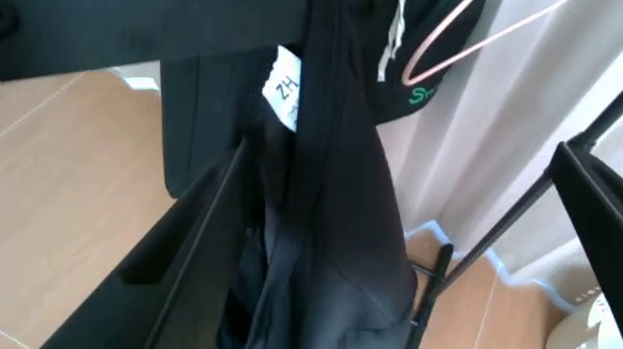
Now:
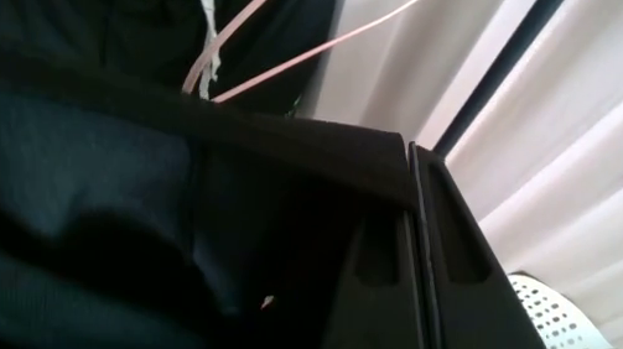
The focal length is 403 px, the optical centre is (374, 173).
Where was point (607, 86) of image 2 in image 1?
out of view
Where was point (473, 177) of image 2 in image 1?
[618, 166]
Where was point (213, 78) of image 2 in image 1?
[389, 60]
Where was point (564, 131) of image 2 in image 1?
out of view
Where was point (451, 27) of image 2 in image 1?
[613, 13]
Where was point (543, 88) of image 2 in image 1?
out of view
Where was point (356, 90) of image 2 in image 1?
[504, 74]
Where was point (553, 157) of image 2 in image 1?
out of view
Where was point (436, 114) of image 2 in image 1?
[586, 99]
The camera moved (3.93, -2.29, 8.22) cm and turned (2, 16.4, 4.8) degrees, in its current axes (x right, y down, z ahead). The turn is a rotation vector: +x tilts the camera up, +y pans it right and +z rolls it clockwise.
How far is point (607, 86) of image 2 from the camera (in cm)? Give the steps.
Same point in image 1: out of view, so can't triangulate
Depth ≈ 57.8 cm
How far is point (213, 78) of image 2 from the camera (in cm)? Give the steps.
Same point in image 1: (389, 60)
Lens distortion: small
Corrected for the turn = (389, 60) rotated by (-2, -16.4, -4.8) degrees = (263, 76)
Parallax in x = 263 - 213 = 50 px
Pixels from centre = 263 - 374 = -111 px
Depth = (focal length * move right - pixels from centre * move ahead) / parallax = (403 * 3.93 - (-111) * 8.22) / 50 = (1583.79 - (-912.42)) / 50 = 2496.21 / 50 = 49.9 cm
